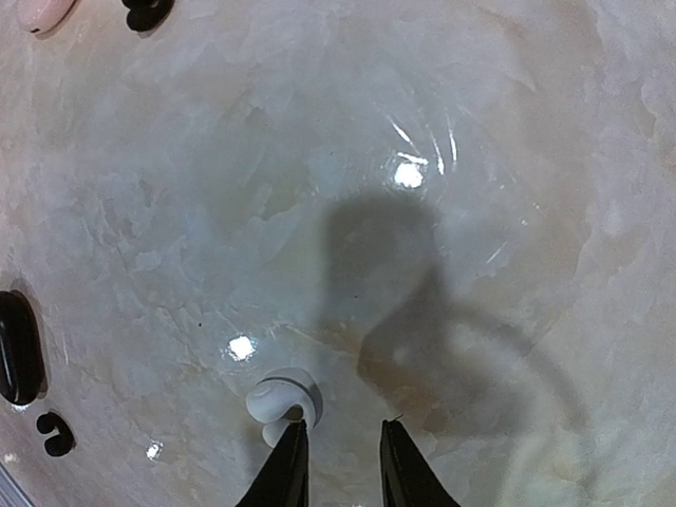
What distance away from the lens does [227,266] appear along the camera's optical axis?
125 mm

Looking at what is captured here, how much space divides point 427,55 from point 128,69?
12.3cm

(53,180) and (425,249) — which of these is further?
(53,180)

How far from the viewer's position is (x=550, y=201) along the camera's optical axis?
0.349 feet

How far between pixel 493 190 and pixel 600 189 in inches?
1.66

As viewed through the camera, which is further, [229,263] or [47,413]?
[47,413]

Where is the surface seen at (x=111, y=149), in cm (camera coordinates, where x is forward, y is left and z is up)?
(12.9, 9.7, 4.4)

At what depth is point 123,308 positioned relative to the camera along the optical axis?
135 mm

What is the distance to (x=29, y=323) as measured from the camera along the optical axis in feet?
0.48

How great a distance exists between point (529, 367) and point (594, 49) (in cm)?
12.2

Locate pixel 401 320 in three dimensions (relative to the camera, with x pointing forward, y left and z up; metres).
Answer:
(0.118, -0.021, -0.023)

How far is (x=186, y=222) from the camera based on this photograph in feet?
0.41

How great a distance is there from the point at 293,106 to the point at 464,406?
122 mm

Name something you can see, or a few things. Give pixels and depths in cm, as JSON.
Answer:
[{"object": "desk", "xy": [507, 158], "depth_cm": 10.7}, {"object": "white earbud", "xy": [278, 400], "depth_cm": 12.4}]

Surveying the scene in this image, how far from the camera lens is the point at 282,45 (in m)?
0.11

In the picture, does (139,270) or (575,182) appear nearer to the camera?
(575,182)

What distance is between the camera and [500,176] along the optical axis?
0.356 ft

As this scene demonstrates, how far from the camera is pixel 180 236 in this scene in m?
0.13
